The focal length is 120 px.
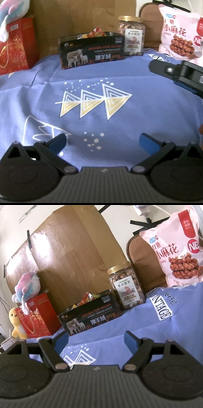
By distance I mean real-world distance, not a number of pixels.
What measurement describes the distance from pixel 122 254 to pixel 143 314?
0.269 m

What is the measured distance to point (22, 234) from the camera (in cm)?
48.5

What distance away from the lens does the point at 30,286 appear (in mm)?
462

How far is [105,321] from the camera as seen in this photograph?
37.3cm

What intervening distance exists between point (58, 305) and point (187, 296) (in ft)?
1.871

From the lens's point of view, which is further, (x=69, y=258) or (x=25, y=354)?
(x=69, y=258)

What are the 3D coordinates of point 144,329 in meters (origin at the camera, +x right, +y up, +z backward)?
(0.089, -0.046, -0.224)

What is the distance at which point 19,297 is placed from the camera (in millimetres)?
449

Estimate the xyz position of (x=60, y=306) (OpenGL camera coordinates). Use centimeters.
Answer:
(-21.4, 0.2, -58.7)

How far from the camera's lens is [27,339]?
55.6cm

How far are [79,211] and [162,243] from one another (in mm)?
374

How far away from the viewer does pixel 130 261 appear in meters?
0.426

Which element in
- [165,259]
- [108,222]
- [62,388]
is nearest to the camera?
[62,388]

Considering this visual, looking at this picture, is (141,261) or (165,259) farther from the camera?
(141,261)

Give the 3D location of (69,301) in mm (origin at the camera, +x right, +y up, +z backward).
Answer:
(-157, 26, -565)

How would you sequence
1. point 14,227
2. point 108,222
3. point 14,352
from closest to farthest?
point 14,352 < point 108,222 < point 14,227

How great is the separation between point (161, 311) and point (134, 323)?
2.90 inches

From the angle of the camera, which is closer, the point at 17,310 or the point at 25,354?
the point at 25,354

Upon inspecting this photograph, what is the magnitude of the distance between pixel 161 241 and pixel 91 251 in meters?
0.280

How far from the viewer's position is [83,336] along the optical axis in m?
0.341

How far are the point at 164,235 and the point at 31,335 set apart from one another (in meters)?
0.752

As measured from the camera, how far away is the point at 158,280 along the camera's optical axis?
16.24 inches

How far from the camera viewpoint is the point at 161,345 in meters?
0.079
